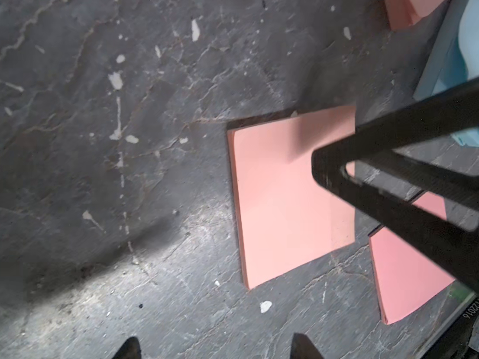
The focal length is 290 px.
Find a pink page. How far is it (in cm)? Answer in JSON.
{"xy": [296, 221], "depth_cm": 15.4}
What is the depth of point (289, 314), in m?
0.170
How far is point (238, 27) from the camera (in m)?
0.120
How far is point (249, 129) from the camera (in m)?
0.130
